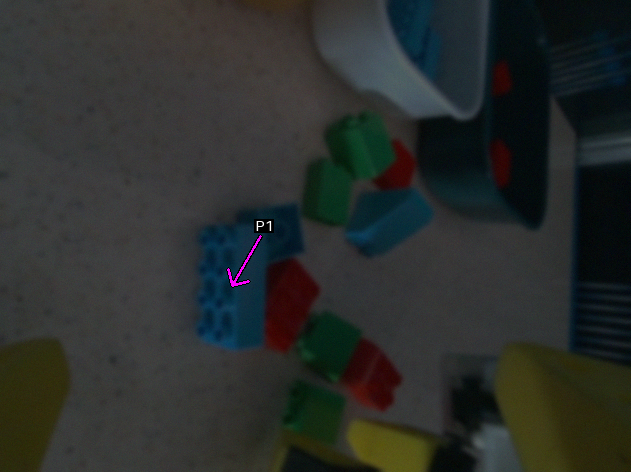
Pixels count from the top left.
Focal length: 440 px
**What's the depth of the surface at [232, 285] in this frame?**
0.221 metres.

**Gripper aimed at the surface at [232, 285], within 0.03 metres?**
No

